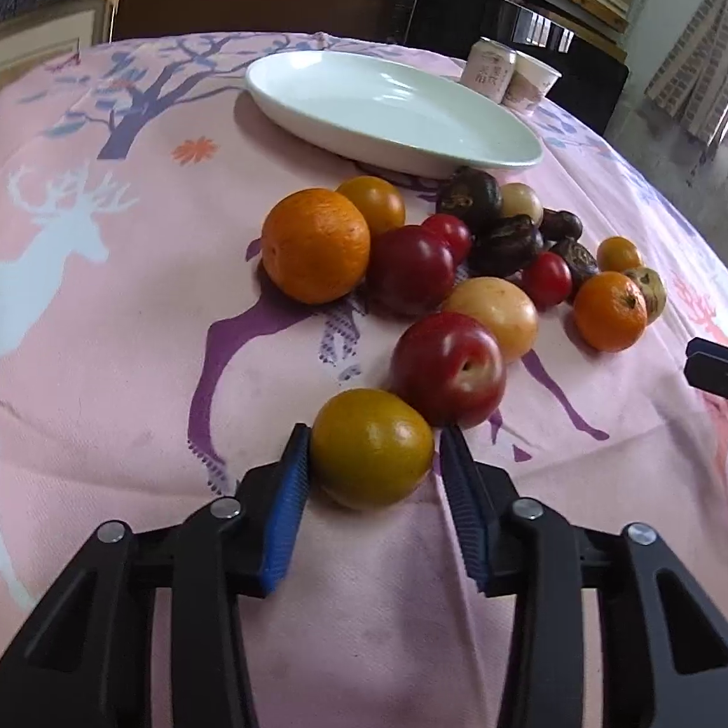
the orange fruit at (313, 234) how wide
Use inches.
around 1.7in
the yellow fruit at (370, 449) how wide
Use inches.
around 1.4in
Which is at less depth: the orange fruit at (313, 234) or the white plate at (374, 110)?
the orange fruit
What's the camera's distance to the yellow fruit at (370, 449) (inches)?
around 3.9in
